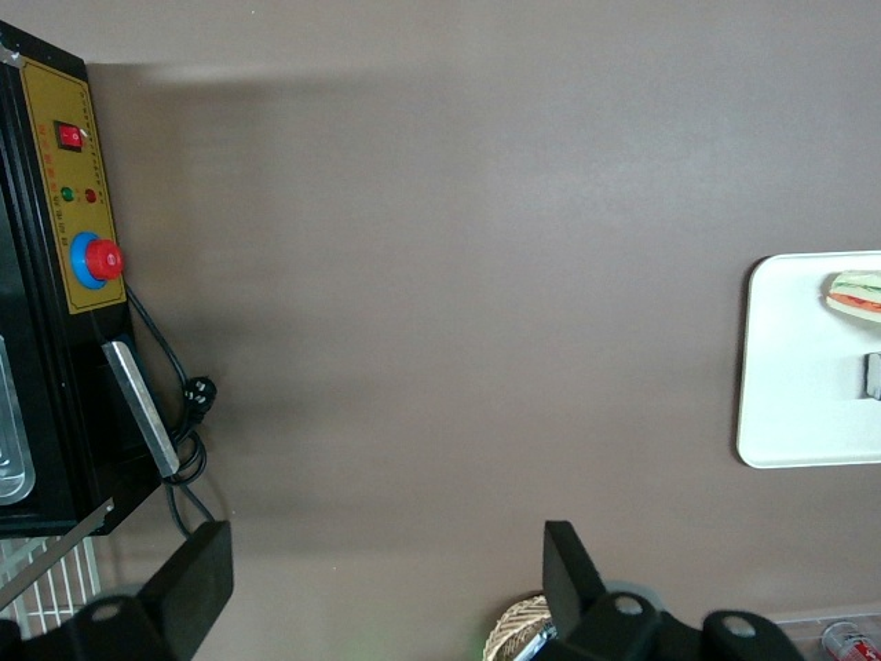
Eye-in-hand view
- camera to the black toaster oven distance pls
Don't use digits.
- Forty-eight centimetres.
